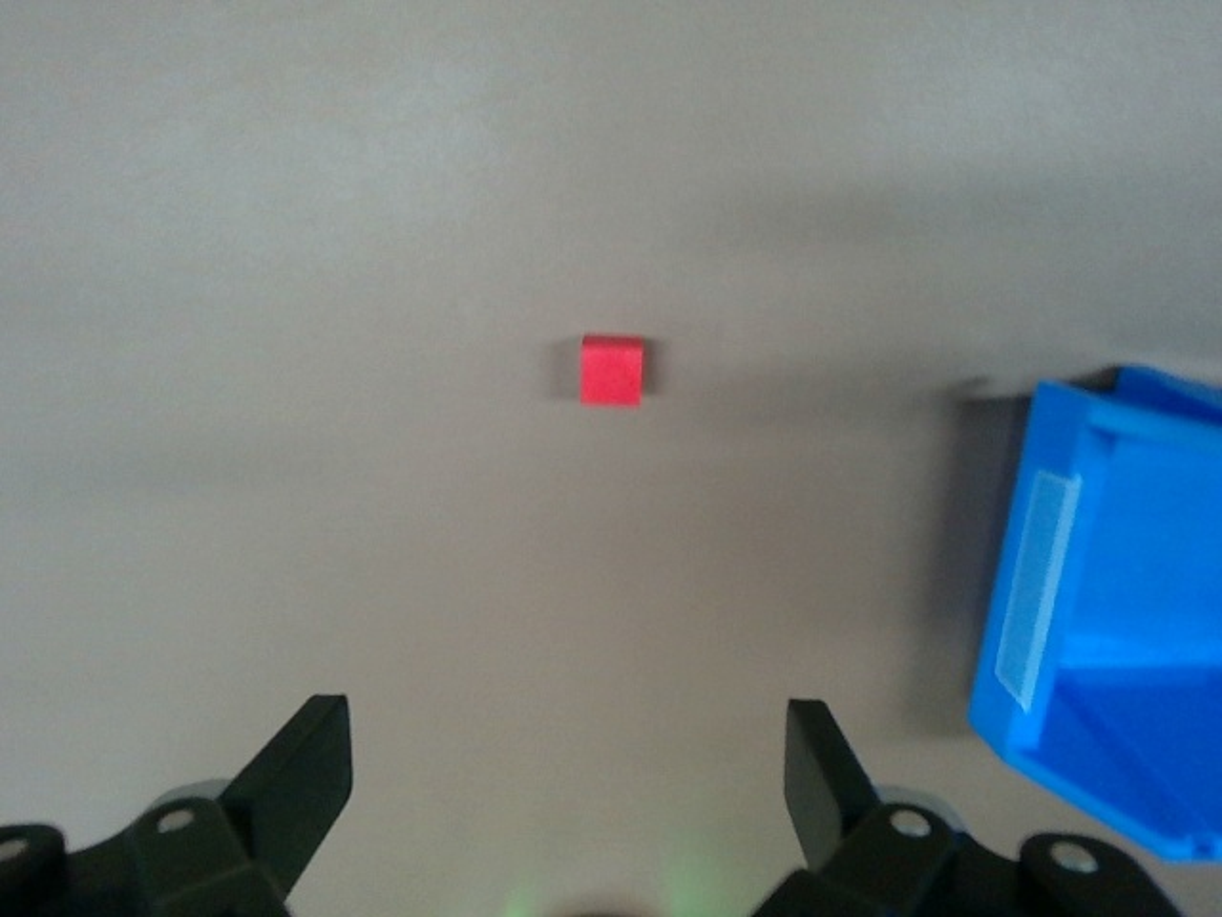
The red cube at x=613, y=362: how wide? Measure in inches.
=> around 1.4 in
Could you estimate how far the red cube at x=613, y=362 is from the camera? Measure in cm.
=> around 41.7 cm
